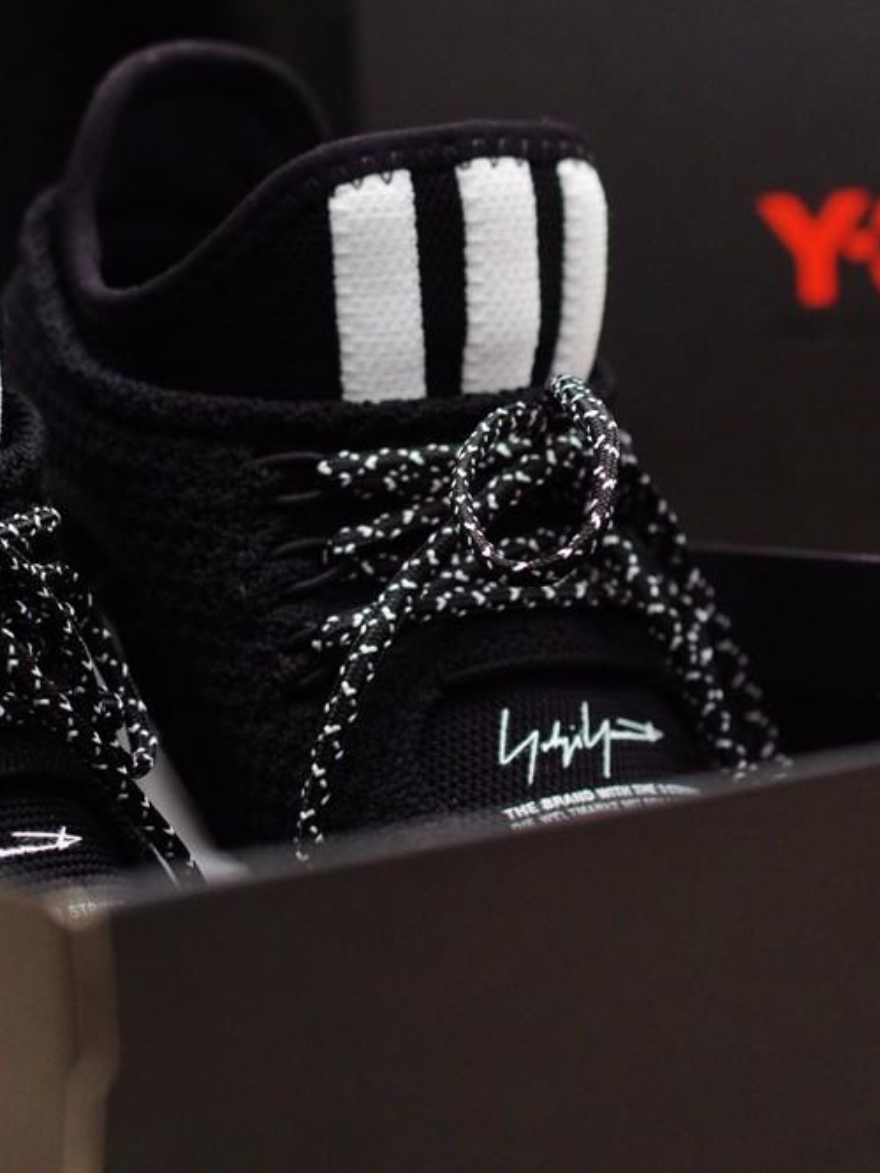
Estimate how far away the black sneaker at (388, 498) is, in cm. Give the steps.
Opposite edges: (219, 43), (460, 816)
Real size parallel to the image plane ≈ 14.3 cm
Size in the image = √((460 - 219)² + (816 - 43)²) = 810 px
Focal length ≈ 3140 px
Depth = focal length × real size / size in the image = 3140 × 14.3 / 810 = 55.4 cm
